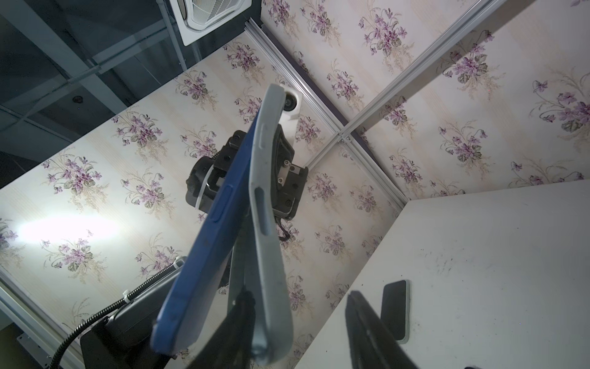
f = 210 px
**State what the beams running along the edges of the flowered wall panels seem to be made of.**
Metal, probably aluminium.

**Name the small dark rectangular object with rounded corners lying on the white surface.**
Looks like a phone.

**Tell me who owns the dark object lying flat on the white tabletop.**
Can't tell from the photo.

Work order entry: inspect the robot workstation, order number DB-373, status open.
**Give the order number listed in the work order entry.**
The order number listed is DB-373.

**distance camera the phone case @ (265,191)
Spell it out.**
Ninety-seven millimetres

